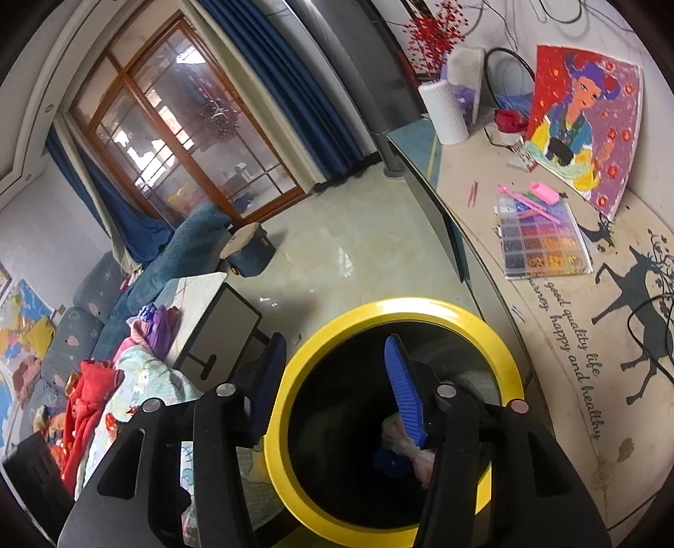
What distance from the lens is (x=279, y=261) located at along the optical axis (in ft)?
5.331

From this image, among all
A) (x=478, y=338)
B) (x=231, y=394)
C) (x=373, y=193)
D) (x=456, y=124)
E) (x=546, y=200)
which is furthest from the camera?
(x=373, y=193)

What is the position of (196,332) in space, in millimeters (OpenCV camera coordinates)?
(-466, 187, 767)

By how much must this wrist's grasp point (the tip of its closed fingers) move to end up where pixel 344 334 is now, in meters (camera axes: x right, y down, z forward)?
(0.011, 0.033, 0.180)

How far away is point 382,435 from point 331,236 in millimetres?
1244

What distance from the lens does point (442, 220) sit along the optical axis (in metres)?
0.534

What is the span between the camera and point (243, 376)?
0.086 metres

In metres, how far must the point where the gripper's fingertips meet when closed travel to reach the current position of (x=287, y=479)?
0.197

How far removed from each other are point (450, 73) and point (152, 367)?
1.141 m

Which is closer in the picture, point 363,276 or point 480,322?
point 480,322

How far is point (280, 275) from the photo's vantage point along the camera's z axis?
149.4 cm

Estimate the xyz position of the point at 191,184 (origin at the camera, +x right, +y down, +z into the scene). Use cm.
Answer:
(-141.0, -91.3, 214.9)

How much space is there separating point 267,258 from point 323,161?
2.634 feet

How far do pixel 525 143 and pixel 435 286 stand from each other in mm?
598

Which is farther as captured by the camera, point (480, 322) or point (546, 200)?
point (546, 200)

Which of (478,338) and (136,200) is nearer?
(478,338)

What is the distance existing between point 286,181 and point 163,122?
1375 mm

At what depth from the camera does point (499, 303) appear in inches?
12.46

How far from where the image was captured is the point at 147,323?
73.4 cm

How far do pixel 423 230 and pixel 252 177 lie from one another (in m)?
1.731

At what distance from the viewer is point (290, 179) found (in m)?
2.197

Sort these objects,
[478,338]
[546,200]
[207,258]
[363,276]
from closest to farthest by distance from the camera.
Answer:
[478,338] < [546,200] < [363,276] < [207,258]

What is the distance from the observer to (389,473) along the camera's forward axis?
30.5 cm

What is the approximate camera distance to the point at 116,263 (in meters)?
2.252

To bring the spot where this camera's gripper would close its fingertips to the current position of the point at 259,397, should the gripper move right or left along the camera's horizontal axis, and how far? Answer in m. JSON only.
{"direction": "left", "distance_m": 0.027}

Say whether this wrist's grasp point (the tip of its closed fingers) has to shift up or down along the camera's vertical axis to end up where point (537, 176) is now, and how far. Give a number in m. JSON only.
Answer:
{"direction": "up", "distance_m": 0.246}

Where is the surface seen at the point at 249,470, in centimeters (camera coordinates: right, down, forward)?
(-9.4, 21.1, 21.2)
